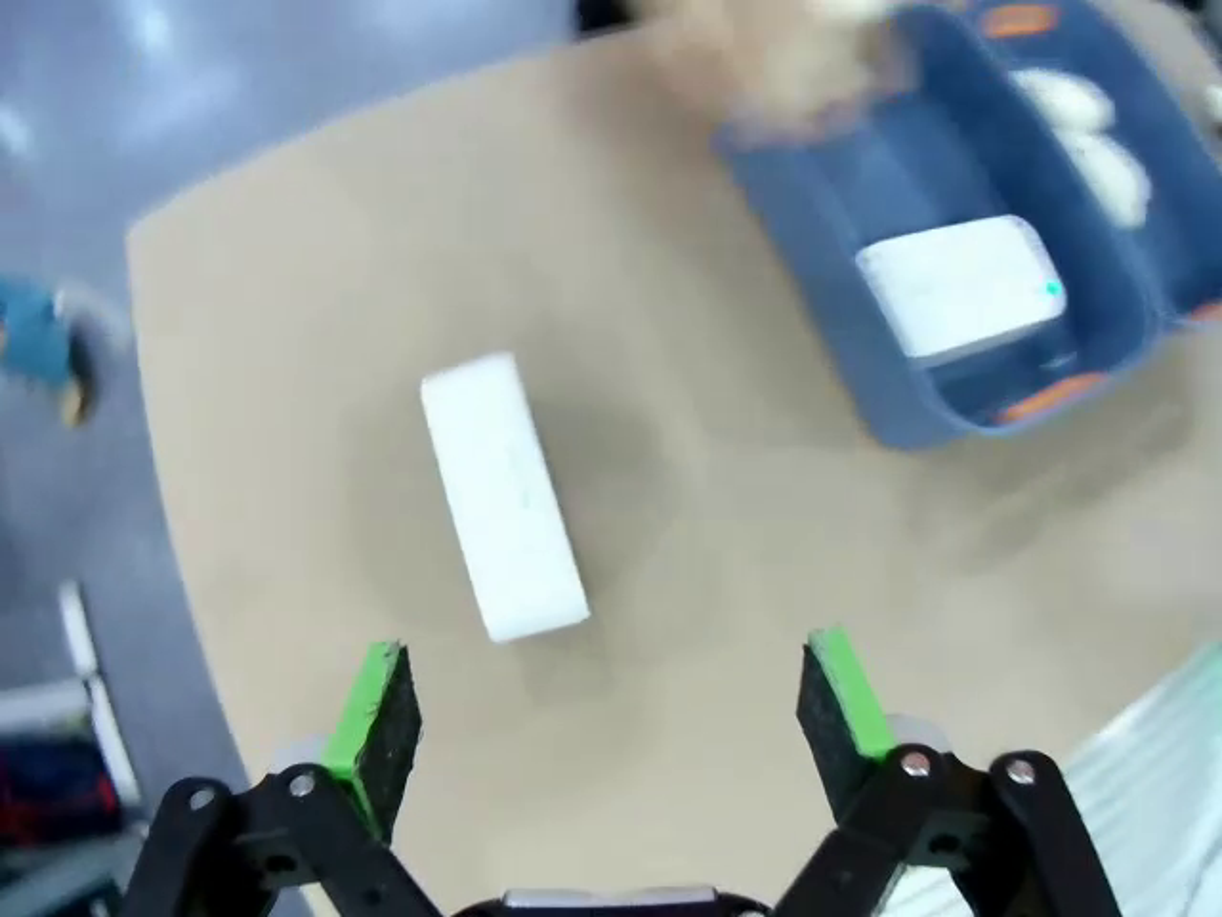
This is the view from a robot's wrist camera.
The span of the clock from edge to edge is 5 centimetres.
The estimated depth of the clock from the camera is 31 centimetres.
